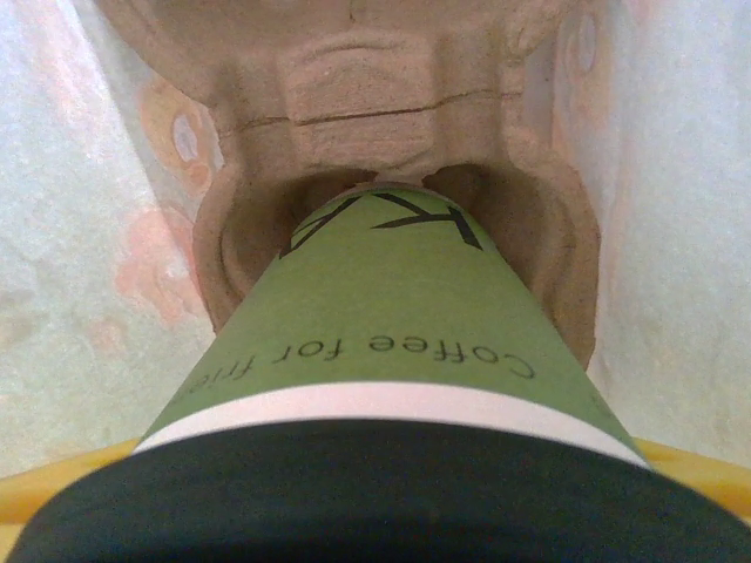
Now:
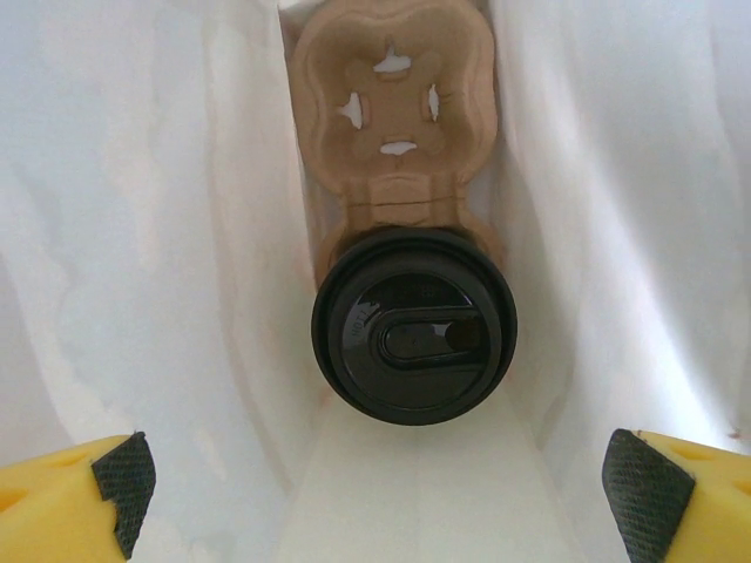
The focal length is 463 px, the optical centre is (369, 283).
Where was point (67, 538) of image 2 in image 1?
on the gripper
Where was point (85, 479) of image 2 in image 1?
on the gripper
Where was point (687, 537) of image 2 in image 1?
on the gripper
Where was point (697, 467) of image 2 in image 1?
on the gripper
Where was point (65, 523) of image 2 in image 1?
on the gripper
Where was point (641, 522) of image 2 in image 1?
on the gripper
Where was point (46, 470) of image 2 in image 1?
on the gripper
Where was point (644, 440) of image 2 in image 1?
on the gripper
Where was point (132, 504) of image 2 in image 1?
on the gripper
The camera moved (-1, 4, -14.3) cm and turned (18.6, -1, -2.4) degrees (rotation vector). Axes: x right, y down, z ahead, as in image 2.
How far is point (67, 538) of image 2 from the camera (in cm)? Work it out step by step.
Match in image 1: it moves with the camera, so can't triangulate
Estimated depth ~ 6.9 cm
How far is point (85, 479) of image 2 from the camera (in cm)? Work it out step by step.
Match in image 1: it moves with the camera, so can't triangulate
Estimated depth ~ 7.3 cm
